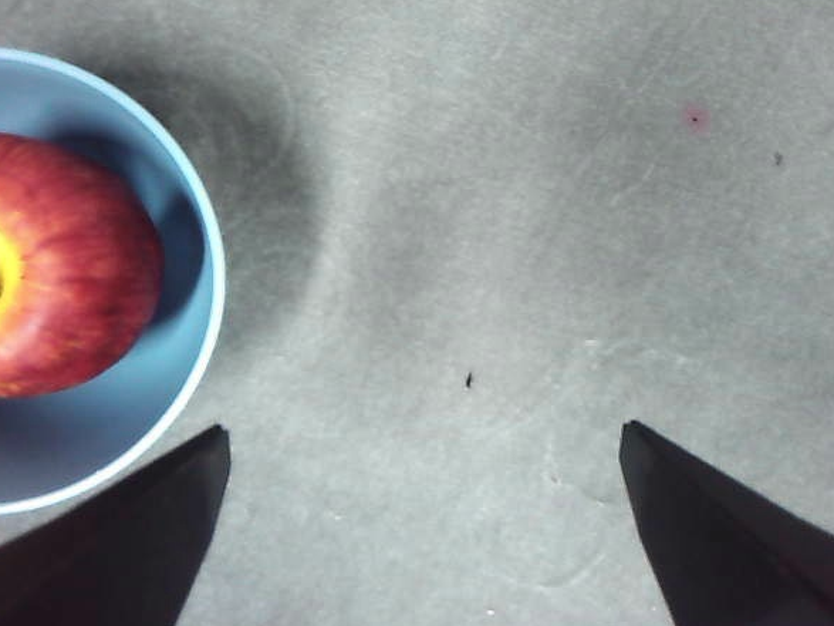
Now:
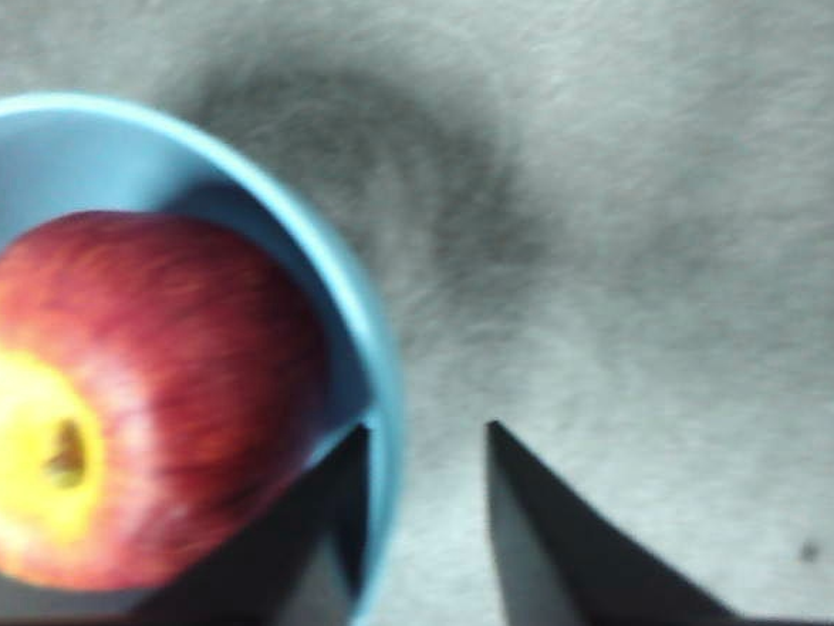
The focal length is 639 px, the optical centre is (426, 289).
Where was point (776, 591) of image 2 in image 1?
[455, 409]
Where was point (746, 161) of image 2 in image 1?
[430, 151]
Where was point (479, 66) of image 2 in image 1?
[273, 80]
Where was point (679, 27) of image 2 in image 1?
[393, 72]
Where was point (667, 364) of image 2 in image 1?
[390, 271]
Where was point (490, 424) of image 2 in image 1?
on the gripper
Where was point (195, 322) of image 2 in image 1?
[91, 196]
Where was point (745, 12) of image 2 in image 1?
[427, 68]
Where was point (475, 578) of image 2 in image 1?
[265, 428]
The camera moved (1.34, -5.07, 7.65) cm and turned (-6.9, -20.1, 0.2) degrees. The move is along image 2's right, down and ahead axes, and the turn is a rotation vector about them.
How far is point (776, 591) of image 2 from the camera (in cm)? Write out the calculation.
In image 1: (455, 409)
Lens distortion: small
Corrected for the turn = (455, 409) rotated by (6.9, 20.1, -0.2) degrees = (691, 336)
Parallax in y = 336 - 591 = -255 px
Pixels from centre = 336 - 289 = 47 px
Depth = (focal length * move down - pixels from centre * move ahead) / parallax = (639 * (-5.07) - 47 * 7.65) / (-255) = (-3239.73 - 359.55) / (-255) = -3599.28 / (-255) = 14.1 cm
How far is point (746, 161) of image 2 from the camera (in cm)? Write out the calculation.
In image 1: (430, 151)
Lens distortion: small
Corrected for the turn = (430, 151) rotated by (6.9, 20.1, -0.2) degrees = (668, 54)
Parallax in y = 54 - 161 = -107 px
Pixels from centre = 54 - 289 = -235 px
Depth = (focal length * move down - pixels from centre * move ahead) / parallax = (639 * (-5.07) - (-235) * 7.65) / (-107) = (-3239.73 - (-1797.75)) / (-107) = -1441.98 / (-107) = 13.5 cm
